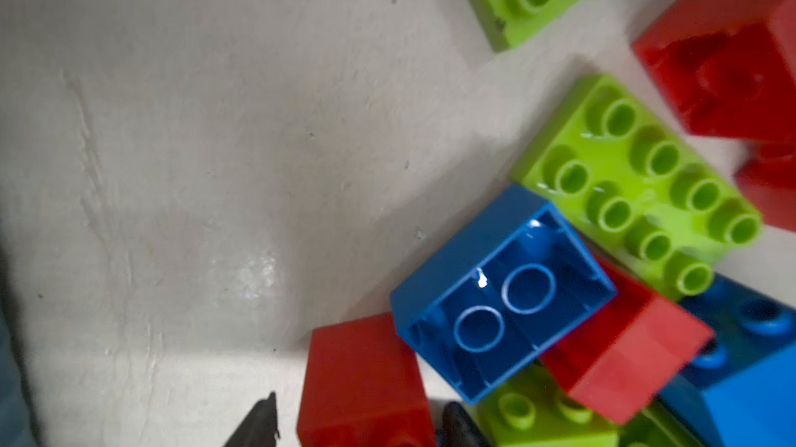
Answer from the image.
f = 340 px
**Question:** If the aim is to nudge the red lego seen at column 366, row 433 so it ends up further from the blue brick seen at column 514, row 282, should the gripper contact the red lego seen at column 366, row 433 on its right or left side from the camera's perspective?
A) left B) right
**Answer:** B) right

**Question:** To bring the lime green brick seen at column 628, row 183 to the middle of the view, should the viewport pan right or left?
A) right B) left
**Answer:** A) right

**Question:** If you pan a magnifier downward starting at the photo's top edge, which of the red lego seen at column 366, row 433 or the blue brick seen at column 514, row 282 does it pass over first?
A) the blue brick B) the red lego
**Answer:** A) the blue brick

**Question:** If the red lego seen at column 366, row 433 were shoved sideways into the lime green brick seen at column 628, row 183, which side of the red lego seen at column 366, row 433 would take the hit, right or left, as the camera sees it?
A) left B) right
**Answer:** B) right

